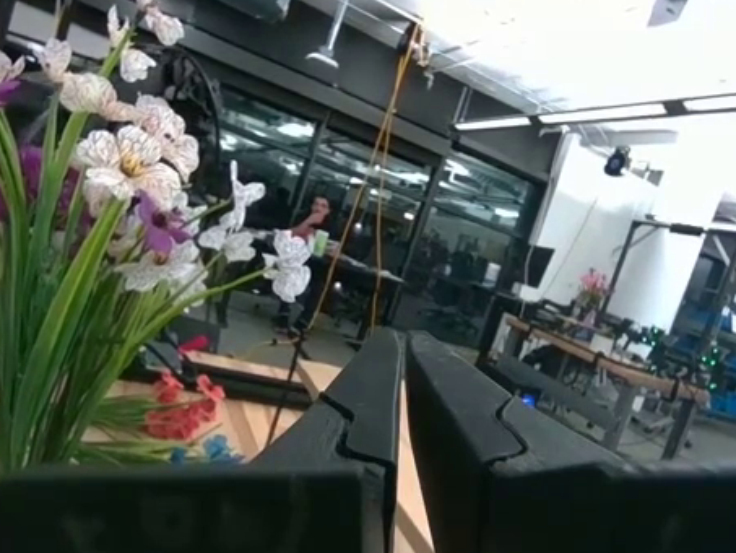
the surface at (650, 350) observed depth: 3.25 m
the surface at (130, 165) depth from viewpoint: 0.24 m
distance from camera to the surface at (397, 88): 4.42 m
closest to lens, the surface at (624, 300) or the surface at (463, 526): the surface at (463, 526)
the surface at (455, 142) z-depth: 4.61 m
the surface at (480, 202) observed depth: 4.75 m
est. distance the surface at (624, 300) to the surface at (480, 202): 1.48 m
